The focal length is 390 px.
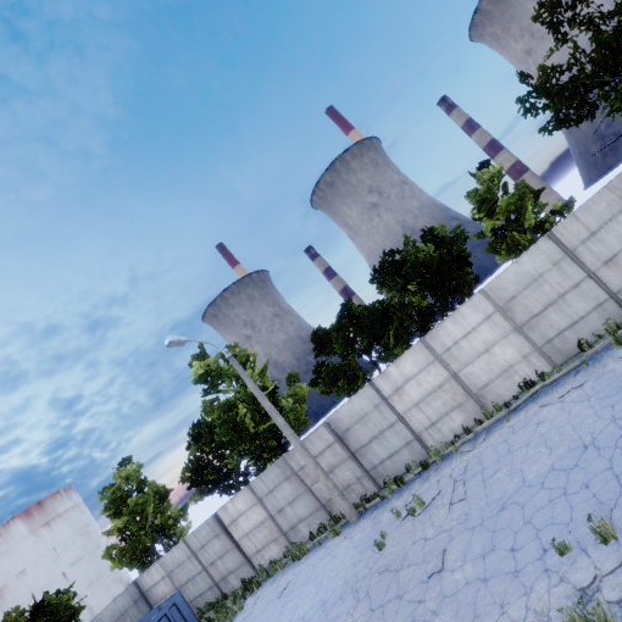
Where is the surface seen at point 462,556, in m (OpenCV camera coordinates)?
(3.40, 5.43, 8.86)

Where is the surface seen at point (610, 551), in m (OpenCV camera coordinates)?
(4.63, 3.70, 6.00)

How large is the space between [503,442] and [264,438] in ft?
40.6

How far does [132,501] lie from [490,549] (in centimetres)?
2560

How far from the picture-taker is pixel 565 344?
1296 cm

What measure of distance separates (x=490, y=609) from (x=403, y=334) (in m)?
12.4

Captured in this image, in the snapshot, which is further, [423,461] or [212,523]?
[212,523]

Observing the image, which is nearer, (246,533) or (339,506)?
(339,506)

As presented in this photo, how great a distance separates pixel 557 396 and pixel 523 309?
3258 mm

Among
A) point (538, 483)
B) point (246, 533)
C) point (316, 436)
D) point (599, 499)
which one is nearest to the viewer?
point (599, 499)

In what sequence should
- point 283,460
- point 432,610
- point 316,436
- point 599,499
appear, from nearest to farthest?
point 599,499, point 432,610, point 316,436, point 283,460

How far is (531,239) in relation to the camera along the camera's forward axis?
17.9m

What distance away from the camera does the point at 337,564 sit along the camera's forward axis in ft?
46.3

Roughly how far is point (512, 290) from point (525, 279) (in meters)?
0.55

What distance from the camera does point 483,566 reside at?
8055 millimetres

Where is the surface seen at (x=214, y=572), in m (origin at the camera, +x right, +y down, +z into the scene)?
(-5.00, 13.72, 21.99)

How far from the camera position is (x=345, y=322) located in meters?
19.6

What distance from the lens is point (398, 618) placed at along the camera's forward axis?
8884mm

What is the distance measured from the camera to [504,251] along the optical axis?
17180mm

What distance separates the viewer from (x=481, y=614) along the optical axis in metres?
7.10

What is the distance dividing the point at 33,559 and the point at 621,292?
61014 millimetres

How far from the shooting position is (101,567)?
5090cm

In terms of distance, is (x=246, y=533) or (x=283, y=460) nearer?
(x=283, y=460)
